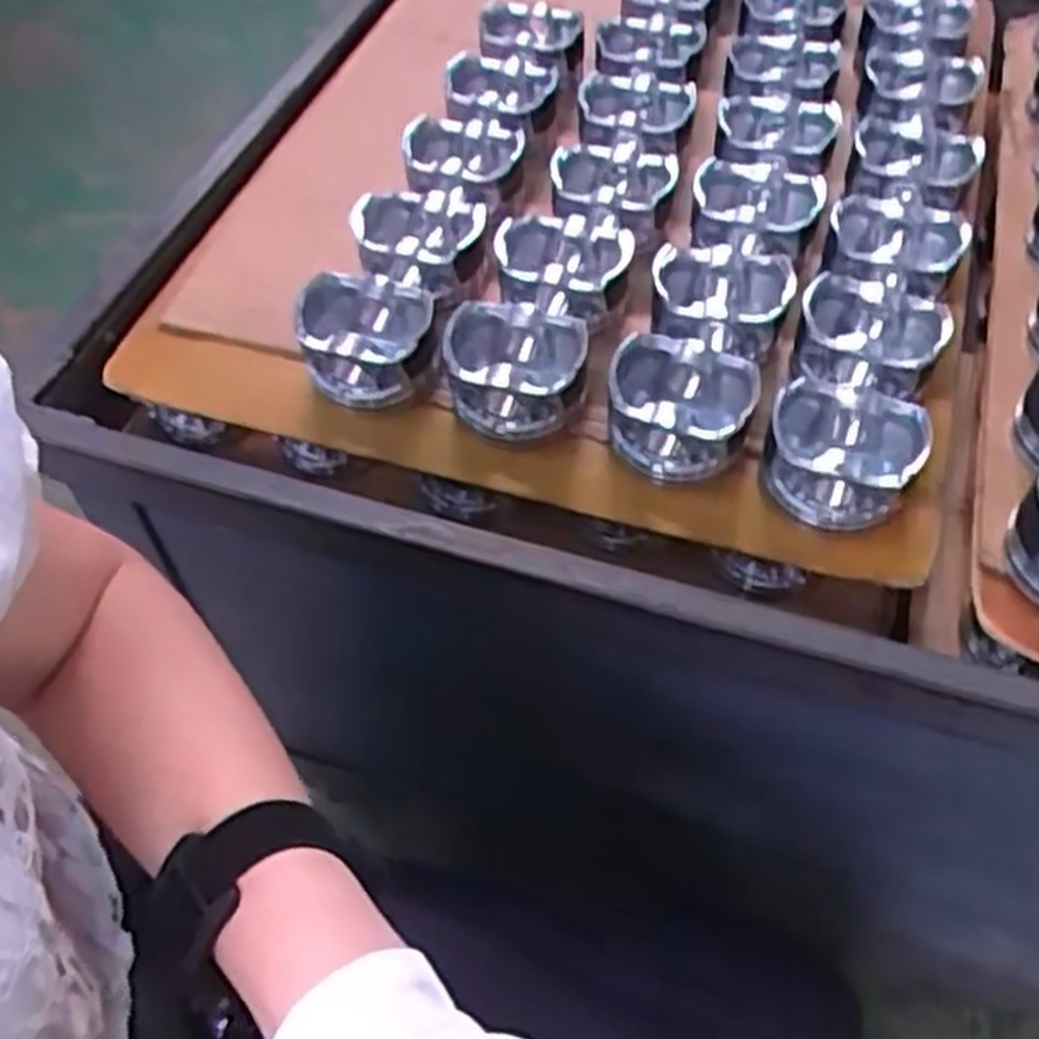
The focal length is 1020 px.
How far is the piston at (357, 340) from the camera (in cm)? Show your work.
Opposite edges: (296, 338), (438, 338)
Physical size ~ 8.6 cm
Size in pixels = 438 - 296 = 142 px
Distance = focal length * physical size / size in pixels = 1020 * 8.6 / 142 = 61.8 cm
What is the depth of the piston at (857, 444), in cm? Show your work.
Opposite edges: (763, 452), (931, 452)
Physical size ~ 9.2 cm
Size in pixels = 931 - 763 = 168 px
Distance = focal length * physical size / size in pixels = 1020 * 9.2 / 168 = 55.9 cm
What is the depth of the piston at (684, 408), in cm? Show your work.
Opposite edges: (608, 395), (761, 395)
Physical size ~ 8.7 cm
Size in pixels = 761 - 608 = 153 px
Distance = focal length * physical size / size in pixels = 1020 * 8.7 / 153 = 58.0 cm
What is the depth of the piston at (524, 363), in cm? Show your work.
Opposite edges: (442, 366), (587, 366)
Physical size ~ 8.5 cm
Size in pixels = 587 - 442 = 145 px
Distance = focal length * physical size / size in pixels = 1020 * 8.5 / 145 = 59.8 cm
